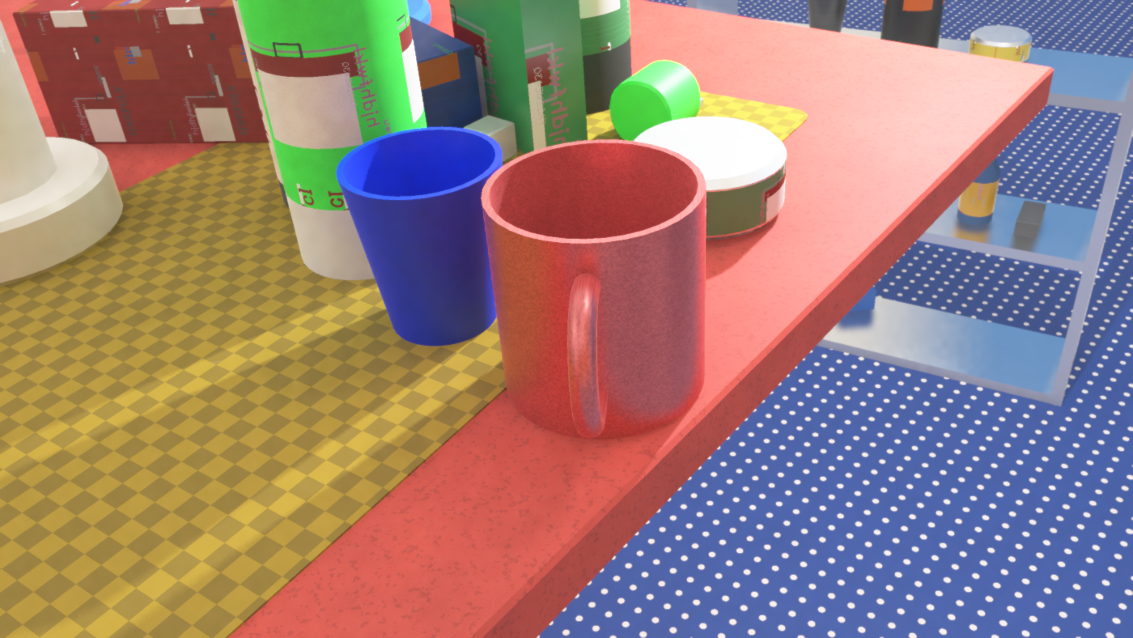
What's the range from the camera to the mug seen at [608, 272] (cm)?
36.1
How far is the spot at pixel [251, 38] located from the mug seen at [608, 272] (cm)?
21.8
Determine whether the box seen at [142, 70] is located at a distance greater than 100 cm from the camera. (yes/no)
No.
Find the depth of the cup seen at [427, 231]. [cm]
42.2
What's the camera's distance to the charger seen at [654, 99] (cm)?
59.8
